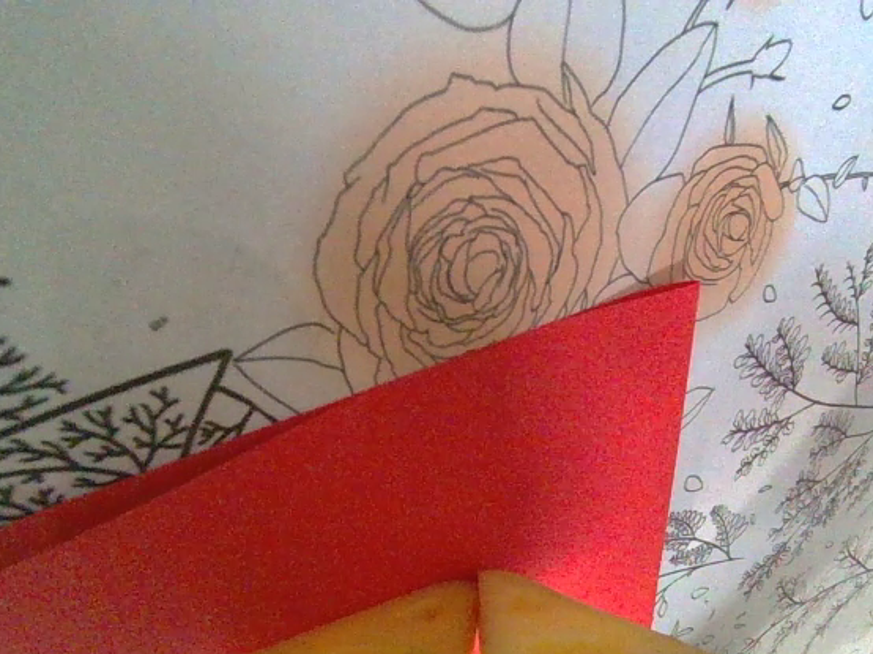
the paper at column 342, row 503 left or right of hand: Left
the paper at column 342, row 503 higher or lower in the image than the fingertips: Higher
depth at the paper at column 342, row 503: 7.1 cm
